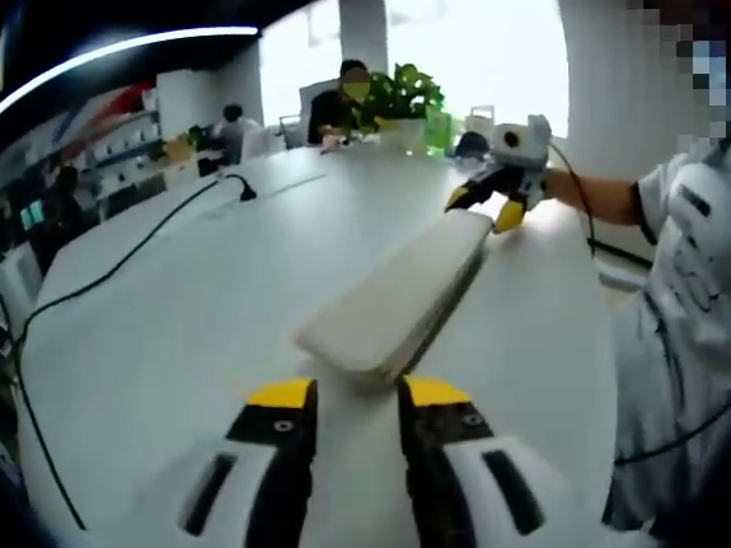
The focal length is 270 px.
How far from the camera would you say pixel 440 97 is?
78.4 cm

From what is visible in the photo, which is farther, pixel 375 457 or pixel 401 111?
pixel 401 111

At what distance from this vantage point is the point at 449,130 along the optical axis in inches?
31.43

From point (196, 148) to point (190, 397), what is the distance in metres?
3.15

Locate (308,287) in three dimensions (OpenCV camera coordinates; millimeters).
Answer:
(-51, 13, 234)

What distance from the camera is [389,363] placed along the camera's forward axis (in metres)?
0.13

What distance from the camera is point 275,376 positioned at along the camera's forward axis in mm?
154

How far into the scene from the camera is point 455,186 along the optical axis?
0.50 meters

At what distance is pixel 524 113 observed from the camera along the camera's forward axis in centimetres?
170.7

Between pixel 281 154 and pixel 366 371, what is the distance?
122.2cm

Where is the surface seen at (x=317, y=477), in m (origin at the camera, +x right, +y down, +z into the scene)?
(-0.023, 0.100, 0.101)

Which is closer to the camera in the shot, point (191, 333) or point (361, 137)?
point (191, 333)

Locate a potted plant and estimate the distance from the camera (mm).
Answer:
(396, 94), 828 mm

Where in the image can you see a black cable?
[106,276]

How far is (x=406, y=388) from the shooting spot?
10.7 cm

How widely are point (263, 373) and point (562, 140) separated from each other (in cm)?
255.5

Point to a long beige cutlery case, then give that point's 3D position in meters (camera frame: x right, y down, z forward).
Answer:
[396, 299], at (0.019, 0.016, 0.169)

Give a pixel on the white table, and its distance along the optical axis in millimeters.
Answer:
[200, 343], 174 millimeters

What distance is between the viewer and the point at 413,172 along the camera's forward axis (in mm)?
611

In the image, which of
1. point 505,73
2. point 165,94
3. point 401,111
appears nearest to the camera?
point 401,111

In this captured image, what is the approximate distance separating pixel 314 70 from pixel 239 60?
194.0cm
